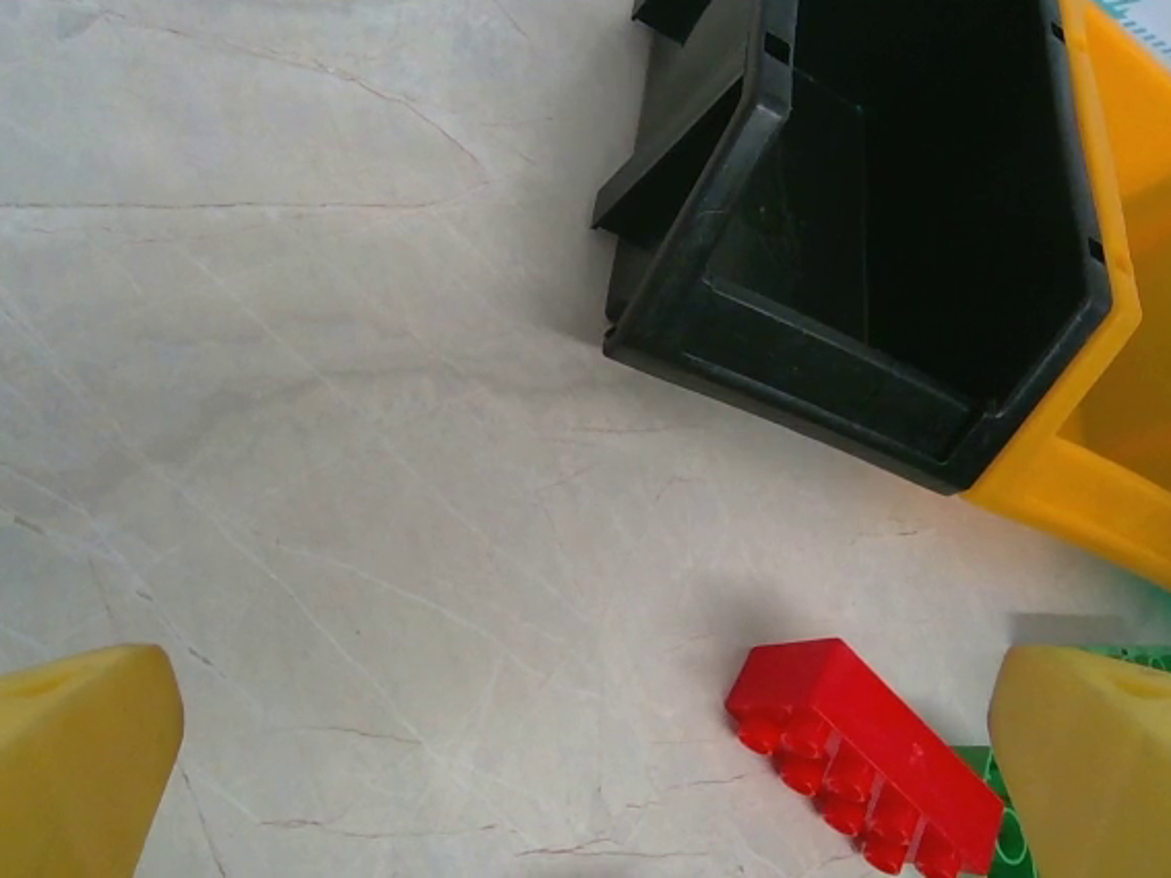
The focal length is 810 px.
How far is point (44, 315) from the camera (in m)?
0.159
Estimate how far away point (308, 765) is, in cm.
15.5
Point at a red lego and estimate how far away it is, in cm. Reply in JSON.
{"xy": [891, 786], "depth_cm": 18.7}
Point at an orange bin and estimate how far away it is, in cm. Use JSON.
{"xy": [1134, 505], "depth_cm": 25.3}
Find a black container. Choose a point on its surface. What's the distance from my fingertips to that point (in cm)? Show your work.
Where the fingertips would meet: pixel (585, 691), depth: about 9.3 cm
Black container: pixel (849, 211), depth: about 29.8 cm
Forward = object depth - fingertip depth = 29.8 - 9.3 = 20.5 cm
Right of the fingertips: about 9.9 cm
Down from the fingertips: about -9.9 cm
Straight-line distance = sqrt(forward^2 + right^2 + down^2) = sqrt(20.5^2 + 9.9^2 + (-9.9)^2) = 24.8 cm
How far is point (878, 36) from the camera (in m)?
0.293
